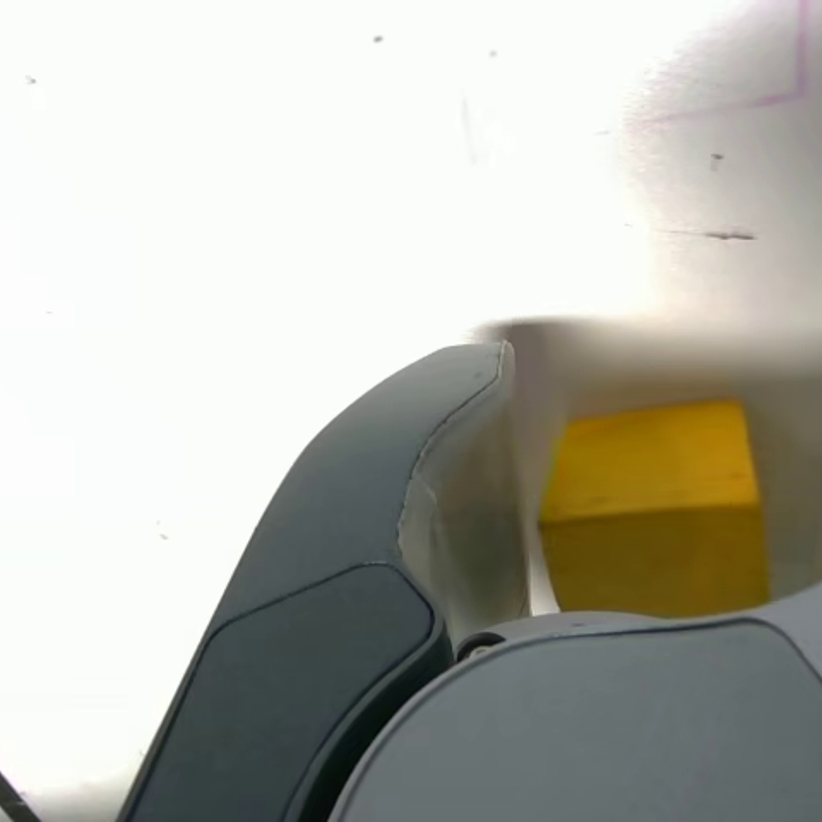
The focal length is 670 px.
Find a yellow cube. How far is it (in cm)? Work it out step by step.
Location: (651, 526)
Endpoints: (542, 528), (759, 501)
Apparent size = √((759 − 542)² + (528 − 501)²) = 219 px
Actual size ≈ 3.8 cm
Distance from the camera = focal length × actual size ÷ apparent size = 670 × 3.8 ÷ 219 = 11.6 cm
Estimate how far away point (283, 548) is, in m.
0.08
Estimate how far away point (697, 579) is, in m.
0.12
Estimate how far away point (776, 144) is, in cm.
12.2
